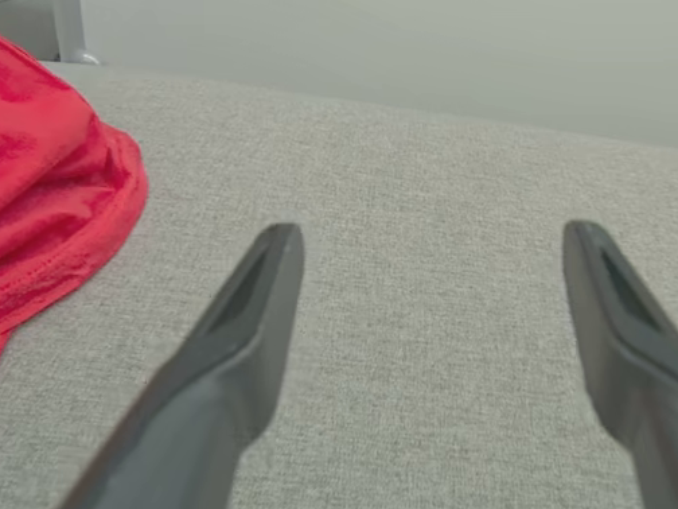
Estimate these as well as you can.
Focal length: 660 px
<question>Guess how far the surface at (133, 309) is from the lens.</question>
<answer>0.268 m</answer>
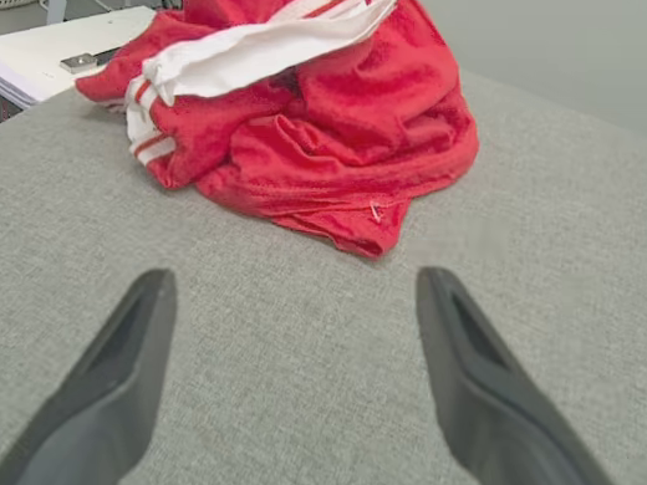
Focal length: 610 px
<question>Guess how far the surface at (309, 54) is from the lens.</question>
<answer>0.276 m</answer>
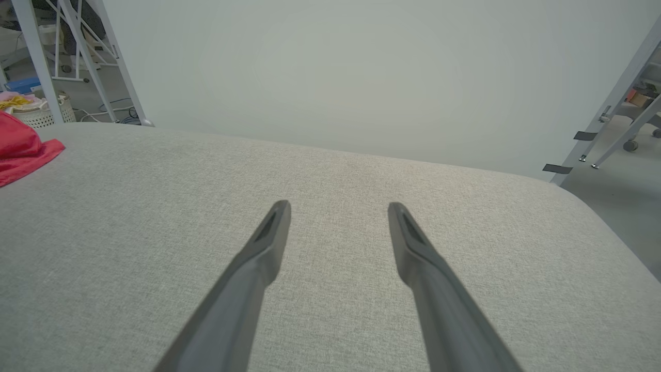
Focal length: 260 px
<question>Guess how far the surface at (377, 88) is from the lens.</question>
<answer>0.588 m</answer>
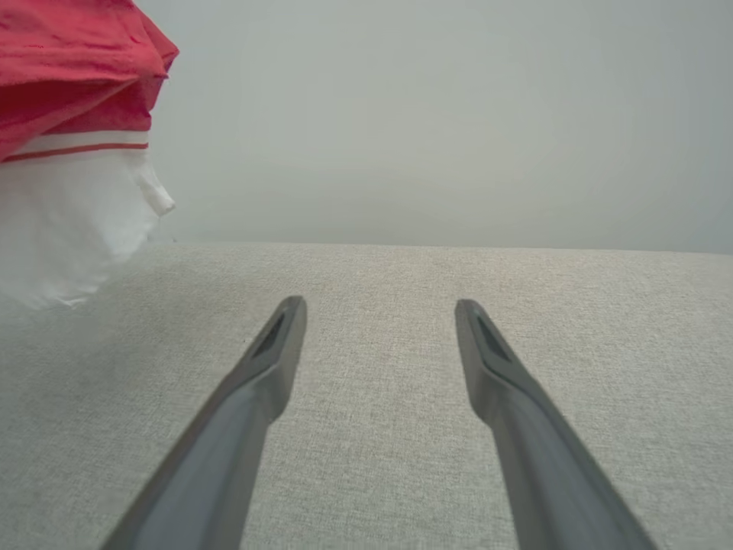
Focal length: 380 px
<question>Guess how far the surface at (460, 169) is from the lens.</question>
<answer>0.590 m</answer>
